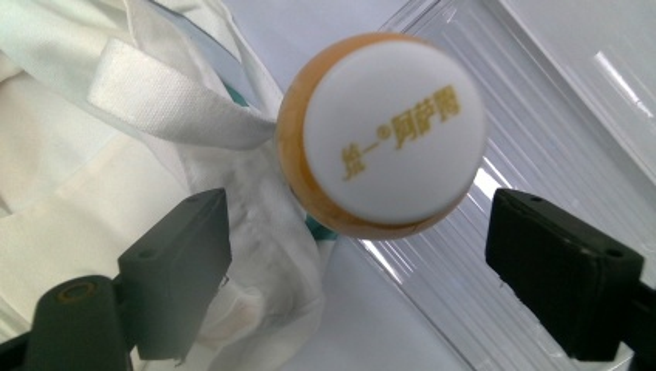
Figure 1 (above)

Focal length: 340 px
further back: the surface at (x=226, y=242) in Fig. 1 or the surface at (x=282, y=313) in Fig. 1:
surface at (x=282, y=313) in Fig. 1
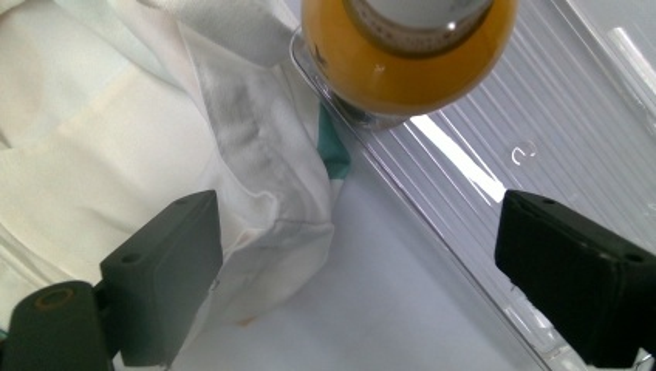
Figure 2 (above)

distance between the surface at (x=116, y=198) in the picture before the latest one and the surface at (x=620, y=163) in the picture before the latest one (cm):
33.8
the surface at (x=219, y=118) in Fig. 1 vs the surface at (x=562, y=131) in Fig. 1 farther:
surface at (x=562, y=131) in Fig. 1
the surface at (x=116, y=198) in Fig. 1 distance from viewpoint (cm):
24.0
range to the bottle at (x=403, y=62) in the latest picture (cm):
9.4
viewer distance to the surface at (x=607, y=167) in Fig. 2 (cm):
21.5
